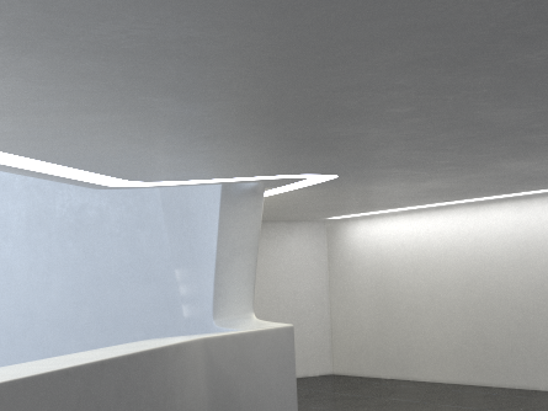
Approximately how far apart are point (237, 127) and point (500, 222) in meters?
13.1

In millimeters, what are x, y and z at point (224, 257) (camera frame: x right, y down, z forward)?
(-812, 866, 17992)

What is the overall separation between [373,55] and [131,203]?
14264 millimetres

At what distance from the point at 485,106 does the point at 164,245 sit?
1145 cm

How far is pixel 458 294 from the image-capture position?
23323mm

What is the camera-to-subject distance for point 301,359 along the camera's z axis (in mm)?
26721

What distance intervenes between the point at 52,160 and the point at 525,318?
12.9 metres

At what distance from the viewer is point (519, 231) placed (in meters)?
21.9

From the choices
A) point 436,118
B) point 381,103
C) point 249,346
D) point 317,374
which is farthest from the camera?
point 317,374

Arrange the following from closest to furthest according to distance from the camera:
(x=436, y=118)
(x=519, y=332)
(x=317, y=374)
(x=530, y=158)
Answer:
(x=436, y=118), (x=530, y=158), (x=519, y=332), (x=317, y=374)

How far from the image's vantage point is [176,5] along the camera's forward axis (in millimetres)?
5850

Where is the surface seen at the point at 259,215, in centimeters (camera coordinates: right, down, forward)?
(-24, 17, 1758)

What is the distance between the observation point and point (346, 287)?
26693mm

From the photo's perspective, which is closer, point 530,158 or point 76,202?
point 530,158

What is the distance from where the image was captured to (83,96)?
8.11 meters

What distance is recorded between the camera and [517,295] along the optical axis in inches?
861

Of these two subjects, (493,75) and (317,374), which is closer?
(493,75)

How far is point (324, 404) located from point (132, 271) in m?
4.54

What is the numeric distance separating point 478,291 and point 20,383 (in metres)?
15.0

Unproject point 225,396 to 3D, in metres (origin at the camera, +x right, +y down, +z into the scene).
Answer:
(-0.68, 2.70, 15.25)

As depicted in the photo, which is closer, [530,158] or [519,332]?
[530,158]

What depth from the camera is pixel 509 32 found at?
7.16 meters

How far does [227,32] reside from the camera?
6.51 meters
